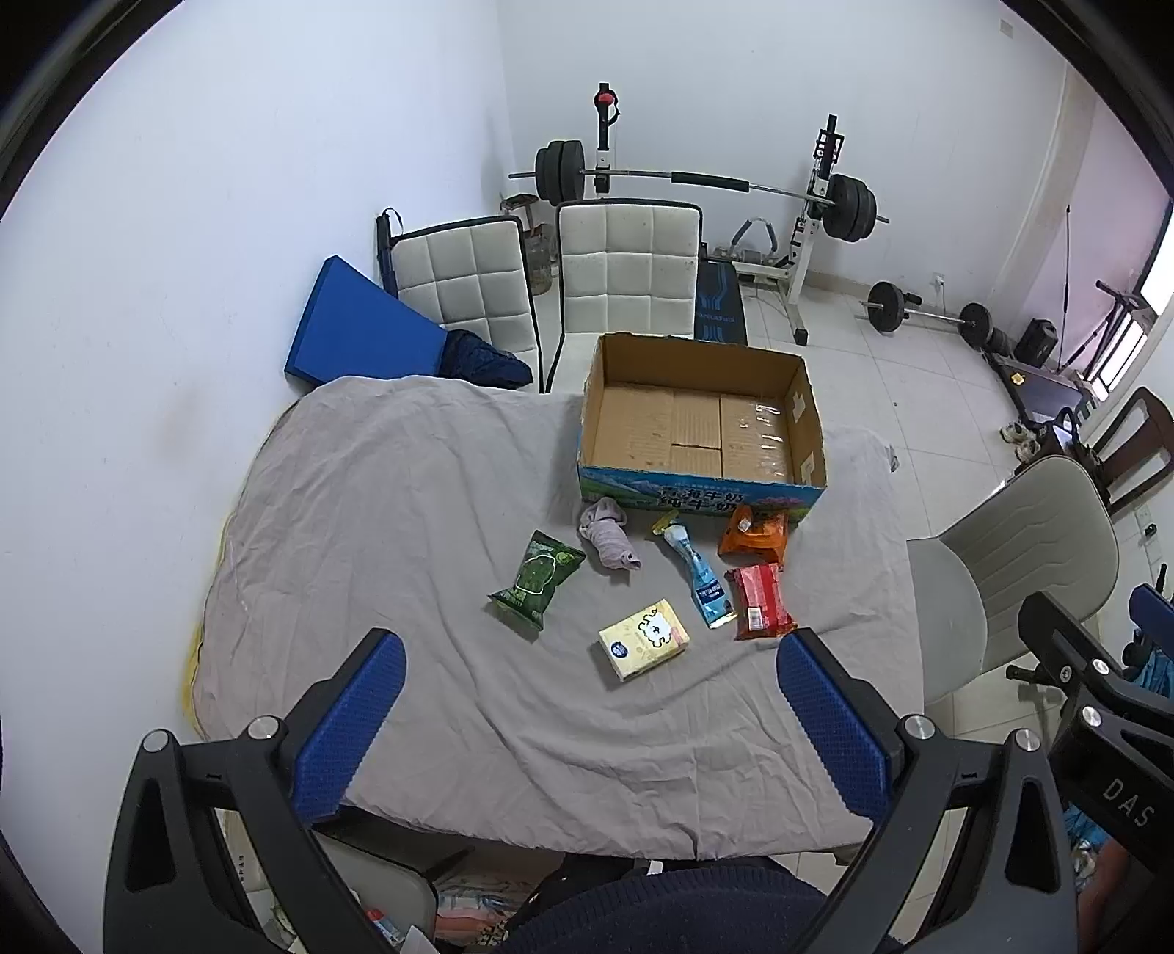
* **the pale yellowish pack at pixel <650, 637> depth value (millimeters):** 488
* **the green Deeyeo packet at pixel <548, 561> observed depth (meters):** 0.55
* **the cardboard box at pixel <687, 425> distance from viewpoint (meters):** 0.69
